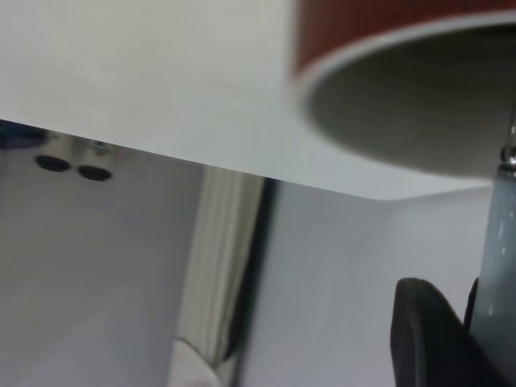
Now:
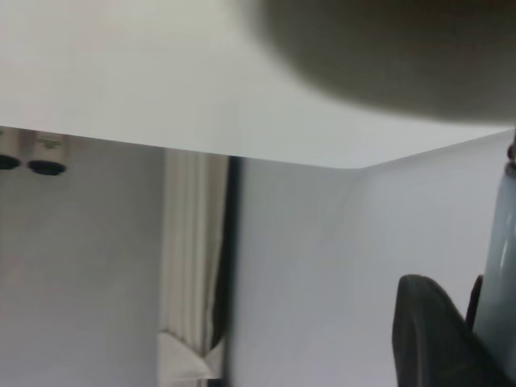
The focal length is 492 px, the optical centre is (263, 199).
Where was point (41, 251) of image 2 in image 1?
[78, 248]
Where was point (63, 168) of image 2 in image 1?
[109, 175]
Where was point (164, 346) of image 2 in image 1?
[178, 353]
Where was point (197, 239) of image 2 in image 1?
[222, 255]
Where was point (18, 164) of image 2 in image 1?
[69, 167]
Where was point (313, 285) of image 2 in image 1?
[326, 311]
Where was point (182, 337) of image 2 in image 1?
[197, 347]
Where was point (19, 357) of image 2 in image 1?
[44, 346]
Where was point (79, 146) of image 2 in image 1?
[125, 155]
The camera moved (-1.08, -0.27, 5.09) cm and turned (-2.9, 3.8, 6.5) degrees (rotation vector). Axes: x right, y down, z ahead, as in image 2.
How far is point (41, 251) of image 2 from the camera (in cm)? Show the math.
In image 1: (78, 248)
Lens distortion: small
With the camera's turn undone = (78, 248) rotated by (2.9, -3.8, -6.5) degrees = (46, 247)
Shift in x = 46 - 41 = 5 px, too small to triangulate
Depth ≈ 123.6 cm
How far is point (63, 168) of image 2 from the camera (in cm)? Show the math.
In image 1: (109, 175)
Lens distortion: small
With the camera's turn undone = (109, 175) rotated by (2.9, -3.8, -6.5) degrees = (69, 169)
Shift in x = 69 - 63 = 6 px, too small to triangulate
Depth ≈ 126.9 cm
